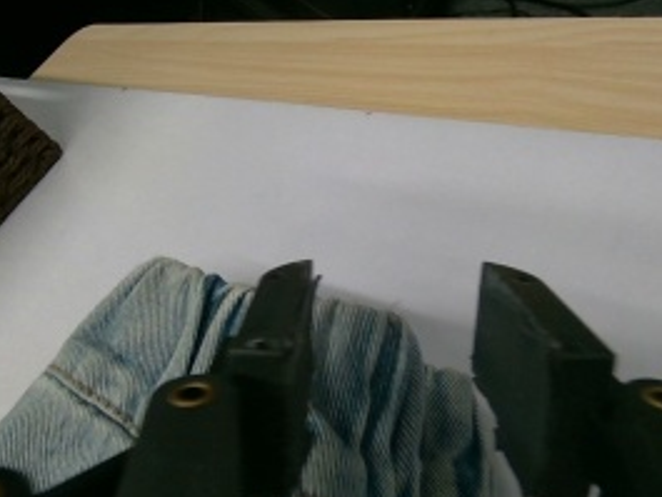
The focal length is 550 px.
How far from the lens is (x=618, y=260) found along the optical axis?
0.172 m

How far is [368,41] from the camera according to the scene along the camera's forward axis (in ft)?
1.103

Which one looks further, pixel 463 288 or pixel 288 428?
pixel 463 288

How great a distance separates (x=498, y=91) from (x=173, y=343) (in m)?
0.204

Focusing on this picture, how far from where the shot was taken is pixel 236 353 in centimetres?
7.4

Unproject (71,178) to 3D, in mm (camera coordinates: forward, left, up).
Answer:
(336, 159, 43)

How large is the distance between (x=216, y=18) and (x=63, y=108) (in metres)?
1.079

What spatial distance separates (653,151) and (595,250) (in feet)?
0.152

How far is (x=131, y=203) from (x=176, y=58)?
174mm

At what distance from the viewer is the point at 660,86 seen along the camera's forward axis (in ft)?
0.765

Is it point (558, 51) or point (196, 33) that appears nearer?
point (558, 51)

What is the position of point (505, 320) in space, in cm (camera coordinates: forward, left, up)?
(8.7, -2.8, -1.2)

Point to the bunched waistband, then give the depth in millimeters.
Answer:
[363,378], 102 millimeters

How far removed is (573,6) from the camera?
4.218 ft

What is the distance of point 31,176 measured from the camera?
0.342 meters

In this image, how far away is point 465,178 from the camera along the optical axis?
8.52 inches

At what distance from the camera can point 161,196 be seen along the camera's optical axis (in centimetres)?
29.0

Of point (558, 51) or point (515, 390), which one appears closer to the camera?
point (515, 390)
